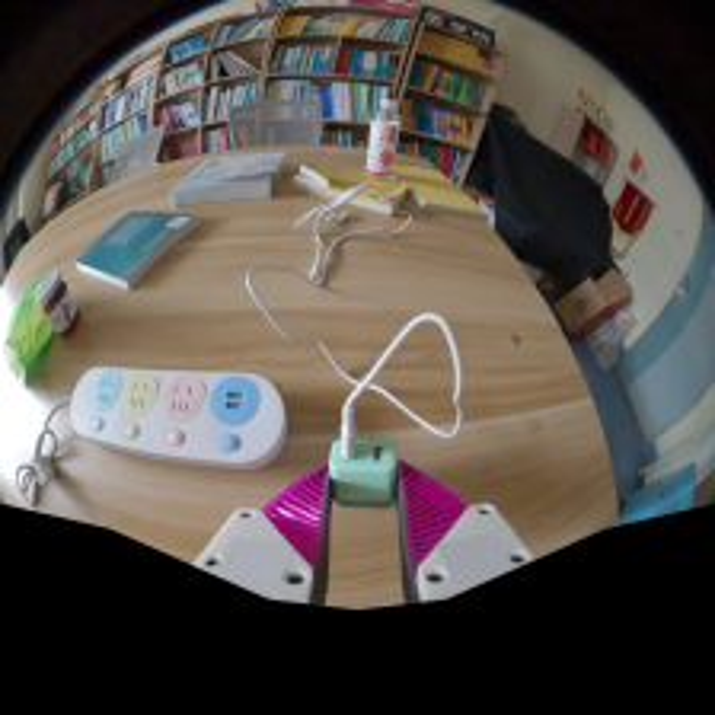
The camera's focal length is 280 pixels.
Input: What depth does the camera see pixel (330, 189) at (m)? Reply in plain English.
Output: Pixel (330, 189) sits about 0.454 m away.
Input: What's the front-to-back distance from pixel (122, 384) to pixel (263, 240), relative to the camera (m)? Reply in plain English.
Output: Pixel (263, 240) is 0.184 m farther back.
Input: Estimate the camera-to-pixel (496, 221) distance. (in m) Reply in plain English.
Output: 1.507 m or so.
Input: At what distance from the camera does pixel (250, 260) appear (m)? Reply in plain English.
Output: Close to 0.335 m.
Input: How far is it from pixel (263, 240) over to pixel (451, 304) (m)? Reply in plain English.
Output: It comes to 0.277 m.
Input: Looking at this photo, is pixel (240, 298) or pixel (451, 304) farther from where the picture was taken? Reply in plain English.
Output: Pixel (451, 304) is further.
